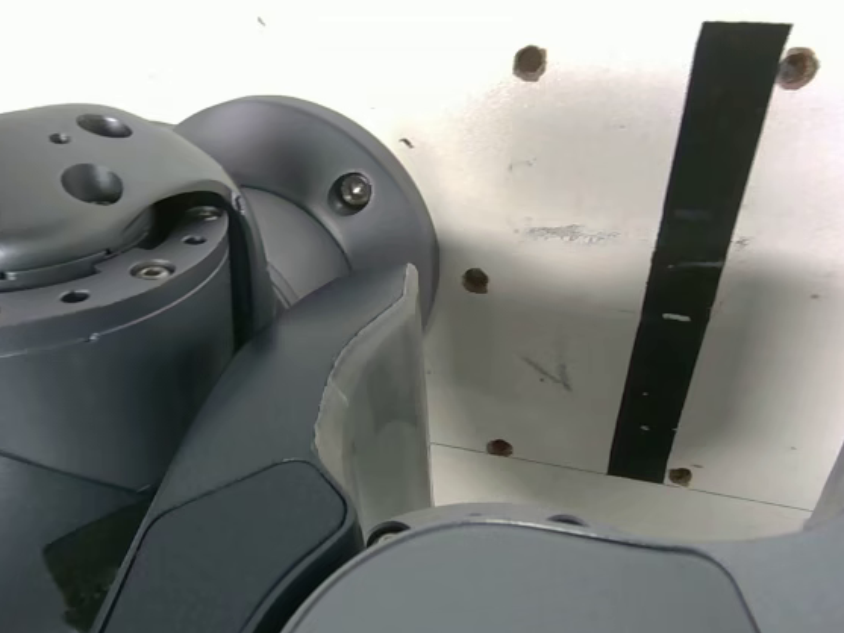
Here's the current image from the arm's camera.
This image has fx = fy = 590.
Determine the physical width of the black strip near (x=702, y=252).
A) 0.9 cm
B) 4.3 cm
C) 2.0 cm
C
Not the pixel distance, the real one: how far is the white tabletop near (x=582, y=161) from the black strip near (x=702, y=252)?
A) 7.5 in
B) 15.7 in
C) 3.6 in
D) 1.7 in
D
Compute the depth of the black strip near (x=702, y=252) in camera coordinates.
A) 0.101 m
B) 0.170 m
B
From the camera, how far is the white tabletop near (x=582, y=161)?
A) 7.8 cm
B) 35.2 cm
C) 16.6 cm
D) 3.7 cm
C
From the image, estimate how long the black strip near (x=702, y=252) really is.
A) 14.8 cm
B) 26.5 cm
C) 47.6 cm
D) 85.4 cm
A
